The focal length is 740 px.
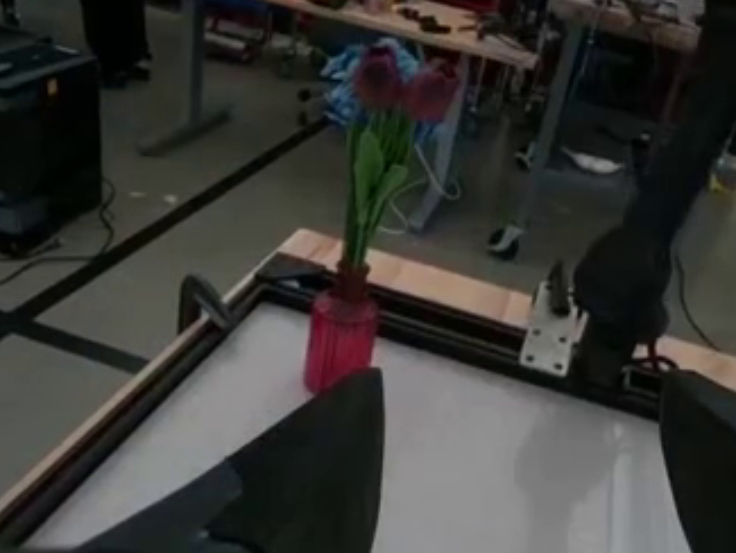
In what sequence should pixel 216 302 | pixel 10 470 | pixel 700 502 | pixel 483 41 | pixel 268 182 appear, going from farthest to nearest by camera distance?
1. pixel 268 182
2. pixel 483 41
3. pixel 10 470
4. pixel 216 302
5. pixel 700 502

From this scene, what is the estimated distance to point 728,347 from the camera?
2462 millimetres

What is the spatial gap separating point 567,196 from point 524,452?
3108 millimetres

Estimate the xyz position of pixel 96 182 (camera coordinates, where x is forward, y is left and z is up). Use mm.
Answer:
(2773, 962, 336)

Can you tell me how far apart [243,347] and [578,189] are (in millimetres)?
3181

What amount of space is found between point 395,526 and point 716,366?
45.8 centimetres

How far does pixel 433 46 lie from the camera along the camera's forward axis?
272.6 centimetres

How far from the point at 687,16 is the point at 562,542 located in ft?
7.936

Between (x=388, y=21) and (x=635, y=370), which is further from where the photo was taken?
(x=388, y=21)

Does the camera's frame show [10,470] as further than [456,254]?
No

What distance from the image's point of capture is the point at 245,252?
2646 millimetres

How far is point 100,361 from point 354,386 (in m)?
2.058

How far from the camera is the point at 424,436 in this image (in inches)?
25.88

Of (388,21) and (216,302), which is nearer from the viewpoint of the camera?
(216,302)

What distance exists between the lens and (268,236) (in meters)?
2.776

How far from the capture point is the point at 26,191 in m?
2.419

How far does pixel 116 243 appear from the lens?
2591 mm

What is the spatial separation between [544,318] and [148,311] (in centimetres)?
167.0

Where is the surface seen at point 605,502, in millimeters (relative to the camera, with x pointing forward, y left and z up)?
(611, -205, -195)

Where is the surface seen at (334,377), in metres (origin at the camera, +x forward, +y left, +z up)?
(0.637, 0.027, -0.086)

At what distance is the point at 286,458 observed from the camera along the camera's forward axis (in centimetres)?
7.7

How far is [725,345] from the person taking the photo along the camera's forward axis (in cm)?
247.6

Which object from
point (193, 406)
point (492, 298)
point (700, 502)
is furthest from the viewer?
point (492, 298)
